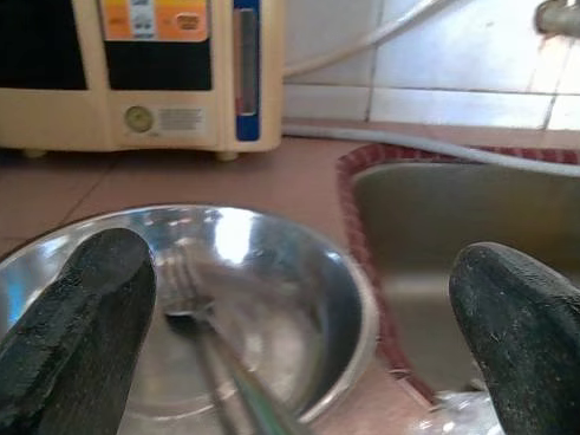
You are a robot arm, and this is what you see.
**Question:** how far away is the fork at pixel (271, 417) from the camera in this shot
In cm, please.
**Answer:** Roughly 13.5 cm.

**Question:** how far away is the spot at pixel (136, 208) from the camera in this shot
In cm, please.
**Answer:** Roughly 24.8 cm.

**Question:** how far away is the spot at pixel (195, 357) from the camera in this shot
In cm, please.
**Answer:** Roughly 20.5 cm.

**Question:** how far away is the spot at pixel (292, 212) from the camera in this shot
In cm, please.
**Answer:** Roughly 33.0 cm.

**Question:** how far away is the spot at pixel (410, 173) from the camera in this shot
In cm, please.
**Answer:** Roughly 44.9 cm.

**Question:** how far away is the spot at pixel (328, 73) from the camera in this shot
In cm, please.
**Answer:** Roughly 49.6 cm.

